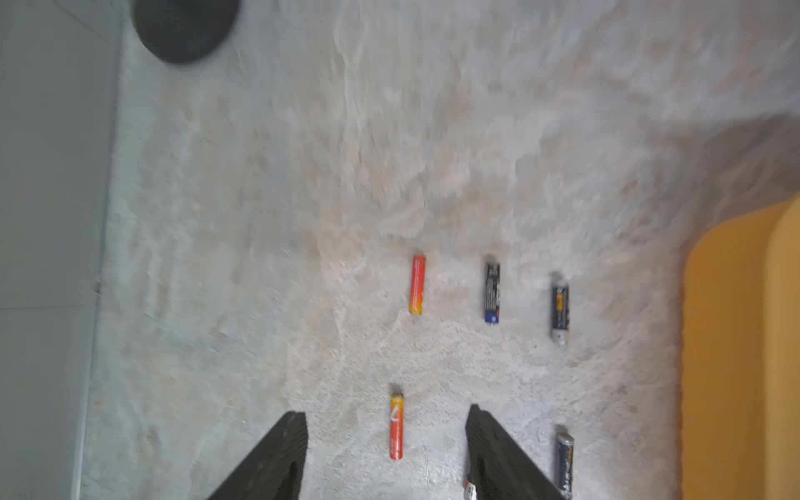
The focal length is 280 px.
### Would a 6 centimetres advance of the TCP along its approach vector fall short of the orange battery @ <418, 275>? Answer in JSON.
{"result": true}

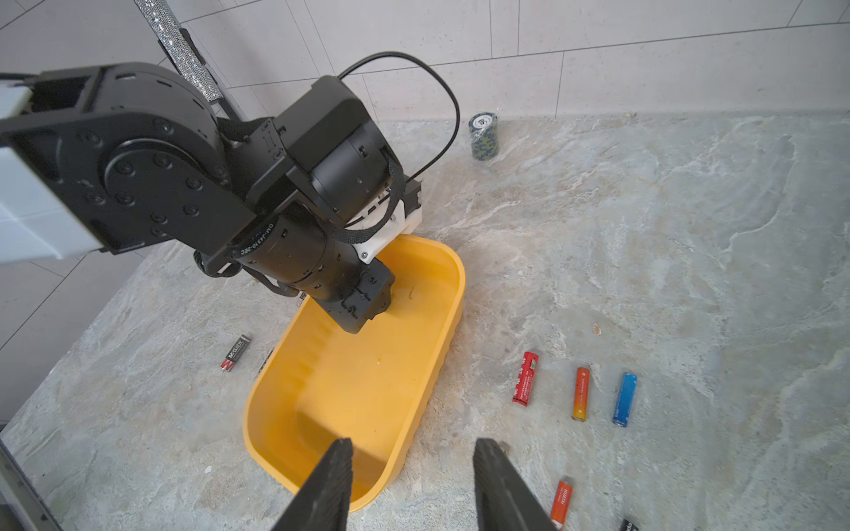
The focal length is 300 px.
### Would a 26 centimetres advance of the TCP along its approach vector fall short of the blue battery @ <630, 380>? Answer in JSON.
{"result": false}

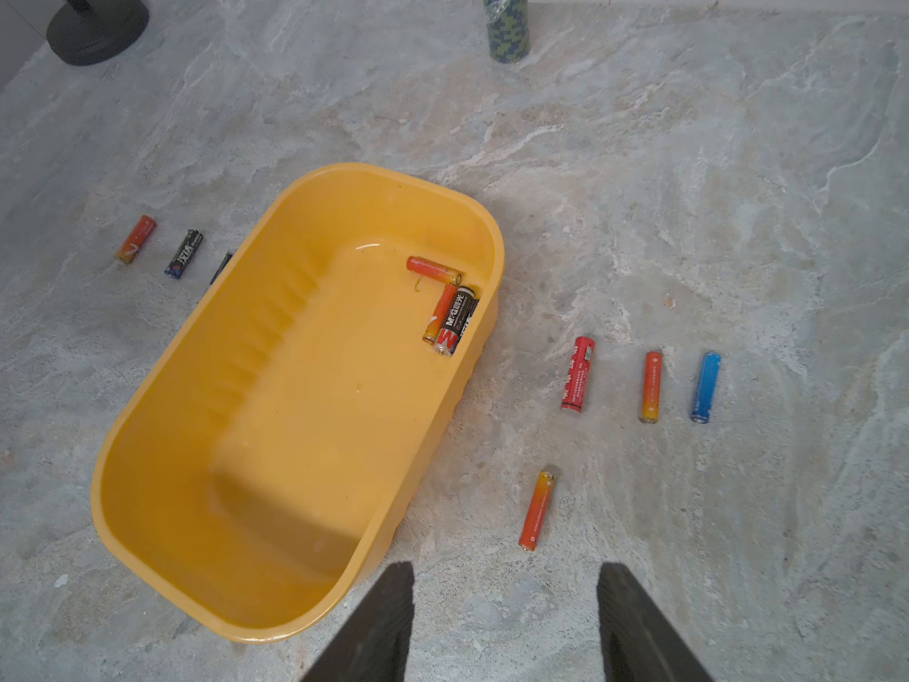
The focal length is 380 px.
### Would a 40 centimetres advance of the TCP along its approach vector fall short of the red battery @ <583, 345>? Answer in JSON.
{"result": false}

